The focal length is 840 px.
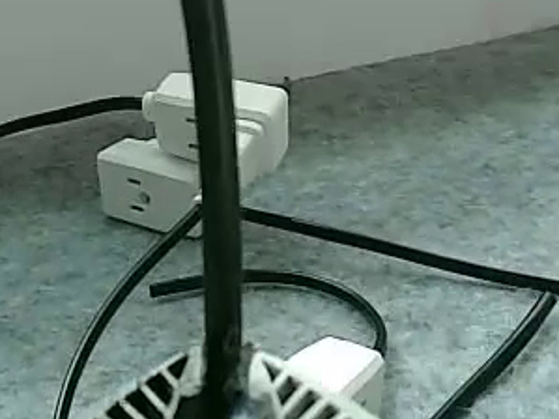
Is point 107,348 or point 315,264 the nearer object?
point 107,348

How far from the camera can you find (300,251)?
1.039 feet

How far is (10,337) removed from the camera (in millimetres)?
275

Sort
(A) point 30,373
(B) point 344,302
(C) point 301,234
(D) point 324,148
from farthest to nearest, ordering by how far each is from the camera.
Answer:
(D) point 324,148, (C) point 301,234, (B) point 344,302, (A) point 30,373

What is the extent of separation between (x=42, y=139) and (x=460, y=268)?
23.9cm

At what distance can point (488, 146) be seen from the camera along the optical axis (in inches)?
15.74

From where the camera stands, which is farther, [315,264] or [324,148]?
[324,148]

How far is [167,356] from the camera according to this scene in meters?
0.260

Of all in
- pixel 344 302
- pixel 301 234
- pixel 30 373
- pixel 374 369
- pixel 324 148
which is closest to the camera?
pixel 374 369

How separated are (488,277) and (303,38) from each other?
252mm

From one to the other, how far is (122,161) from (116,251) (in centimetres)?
3.6

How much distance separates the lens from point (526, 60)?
52.1 centimetres

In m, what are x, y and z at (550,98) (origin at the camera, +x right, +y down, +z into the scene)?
(0.145, -0.059, 0.457)

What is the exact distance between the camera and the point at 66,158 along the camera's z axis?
1.341 ft

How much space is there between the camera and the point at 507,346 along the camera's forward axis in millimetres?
255

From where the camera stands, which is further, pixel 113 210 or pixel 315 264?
pixel 113 210

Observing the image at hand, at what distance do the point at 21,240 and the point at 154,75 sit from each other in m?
0.159

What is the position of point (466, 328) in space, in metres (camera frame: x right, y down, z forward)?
(0.059, 0.038, 0.267)

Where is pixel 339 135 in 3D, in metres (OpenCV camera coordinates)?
(0.030, -0.037, 0.422)

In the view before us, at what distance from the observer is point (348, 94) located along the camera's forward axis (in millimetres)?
477

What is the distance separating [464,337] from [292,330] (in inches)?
2.12

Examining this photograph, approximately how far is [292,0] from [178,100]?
19.6 cm

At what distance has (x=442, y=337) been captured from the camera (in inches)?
10.37
